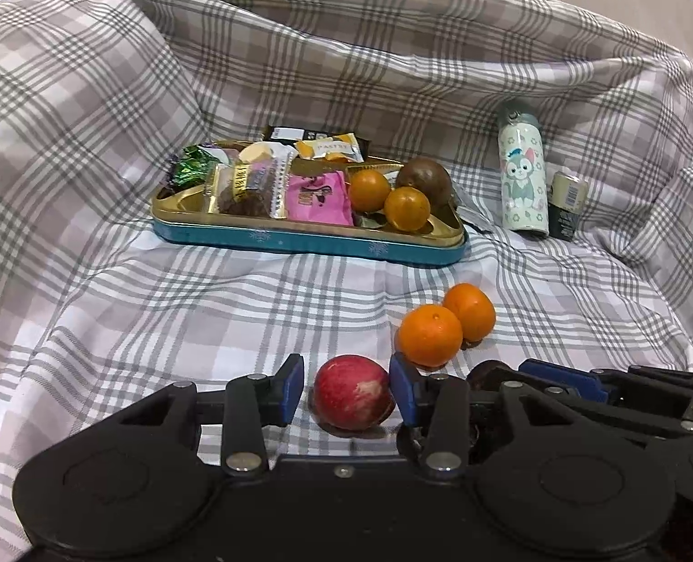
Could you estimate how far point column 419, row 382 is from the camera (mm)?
About 111mm from the camera.
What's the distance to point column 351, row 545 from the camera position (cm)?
Estimated at 4.0cm.
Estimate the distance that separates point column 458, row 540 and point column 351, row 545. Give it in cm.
Roughly 1.7cm.
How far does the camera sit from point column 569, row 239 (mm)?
Point column 569, row 239 sits about 407mm away.
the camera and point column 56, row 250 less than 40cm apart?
Yes
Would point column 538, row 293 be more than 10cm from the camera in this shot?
Yes
